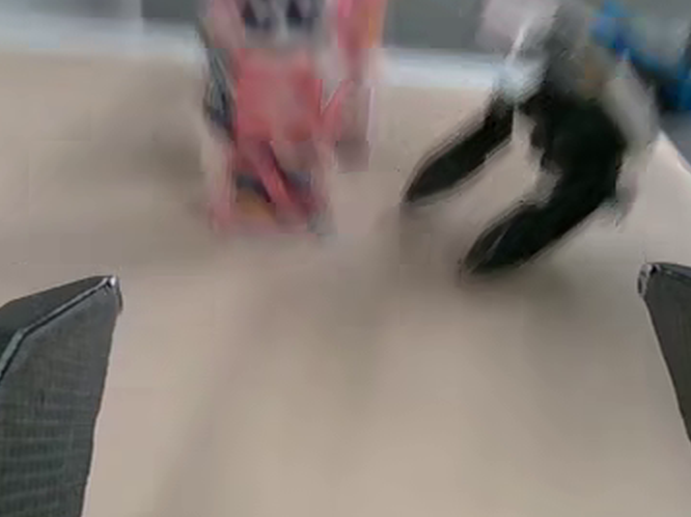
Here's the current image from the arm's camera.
point (543, 217) observed depth: 15.0 in
point (562, 116) distance from viewpoint: 14.6 in
est. distance point (562, 116) to point (16, 400): 13.4 in
lens-to-point (16, 400) distance: 2.8 in
est. distance point (261, 124) to point (682, 112): 8.3 in
depth reading for point (230, 209): 16.1 in
farther target (point (261, 124), point (78, 344)): point (261, 124)
d(point (78, 344), point (230, 209)): 12.8 in
